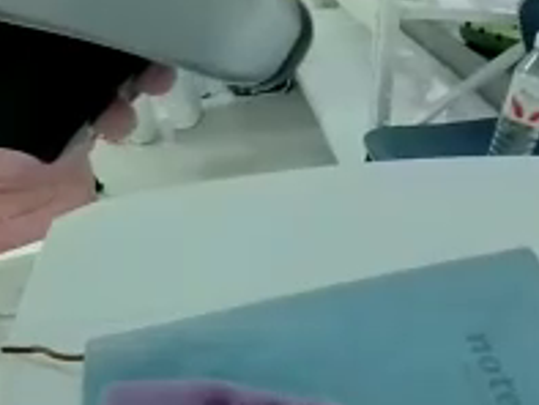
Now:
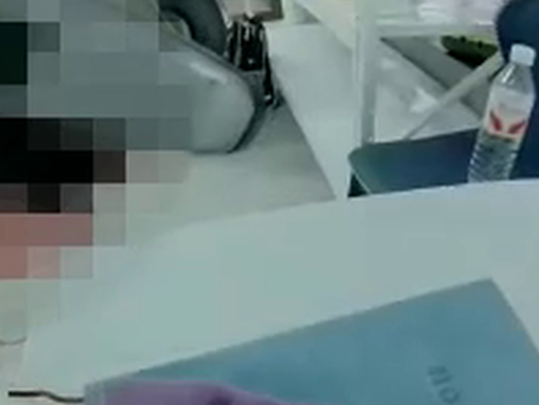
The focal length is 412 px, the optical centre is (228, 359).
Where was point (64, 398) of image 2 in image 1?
[63, 355]
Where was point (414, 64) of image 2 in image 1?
[430, 53]
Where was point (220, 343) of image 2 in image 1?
[236, 301]
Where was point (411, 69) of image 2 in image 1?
[427, 59]
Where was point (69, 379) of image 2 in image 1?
[70, 337]
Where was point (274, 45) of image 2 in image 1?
hidden
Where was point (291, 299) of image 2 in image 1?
[315, 258]
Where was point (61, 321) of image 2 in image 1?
[62, 275]
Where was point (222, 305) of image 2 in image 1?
[240, 261]
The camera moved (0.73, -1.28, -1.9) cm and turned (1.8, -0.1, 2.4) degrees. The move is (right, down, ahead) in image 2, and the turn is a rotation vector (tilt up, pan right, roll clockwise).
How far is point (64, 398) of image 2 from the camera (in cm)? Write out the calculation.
In image 1: (63, 355)
Lens distortion: too large to triangulate
Depth by eye ≈ 20.2 cm
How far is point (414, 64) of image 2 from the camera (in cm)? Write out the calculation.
In image 1: (430, 53)
Lens distortion: too large to triangulate
Depth by eye ≈ 142.8 cm
